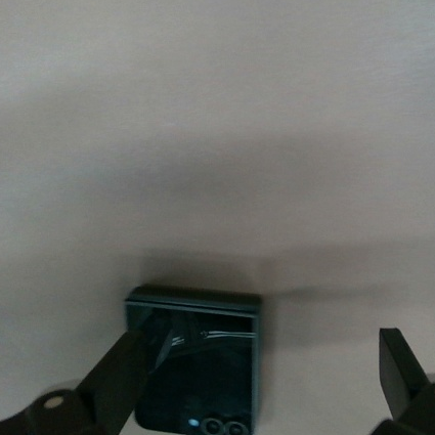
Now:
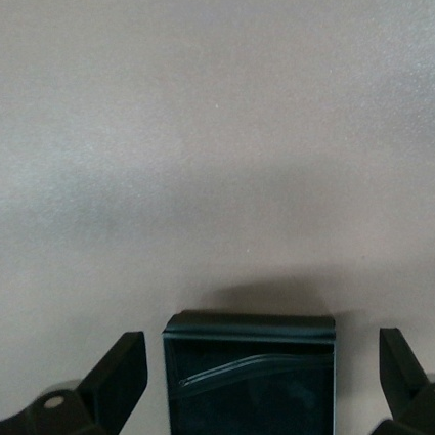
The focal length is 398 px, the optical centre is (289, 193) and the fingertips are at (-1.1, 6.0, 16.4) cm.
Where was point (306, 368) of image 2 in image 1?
[237, 336]
